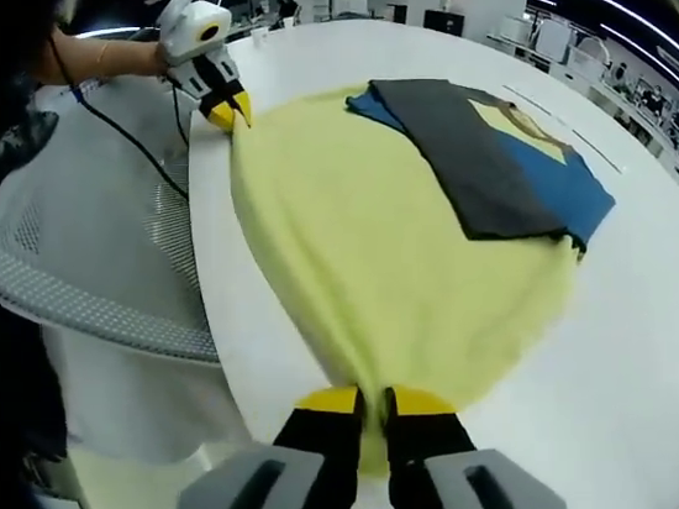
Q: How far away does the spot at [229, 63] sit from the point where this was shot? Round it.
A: Approximately 0.23 metres.
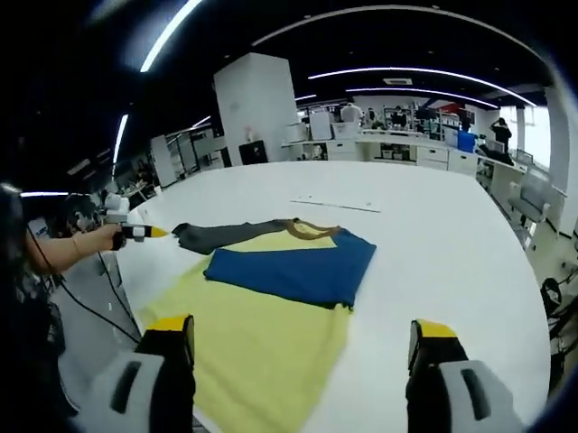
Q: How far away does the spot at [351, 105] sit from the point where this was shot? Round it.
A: Approximately 3.49 metres.
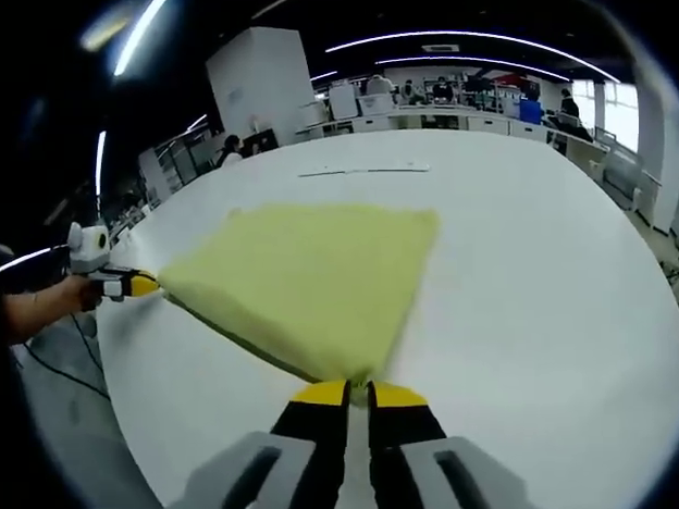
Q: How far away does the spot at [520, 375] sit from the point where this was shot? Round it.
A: Approximately 0.09 metres.
